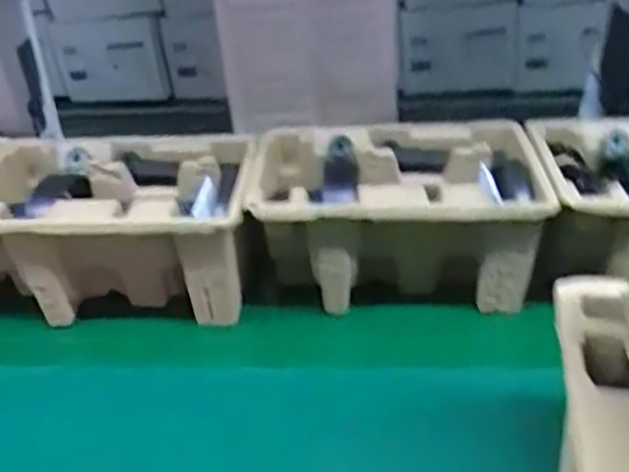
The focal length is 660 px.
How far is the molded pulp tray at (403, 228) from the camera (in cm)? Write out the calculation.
Edge pixels: (248, 210), (560, 208)
Actual size ≈ 26.1 cm
Apparent size = √((560 - 248)² + (210 - 208)²) = 312 px
Depth = focal length · actual size / apparent size = 660 · 26.1 / 312 = 55.2 cm
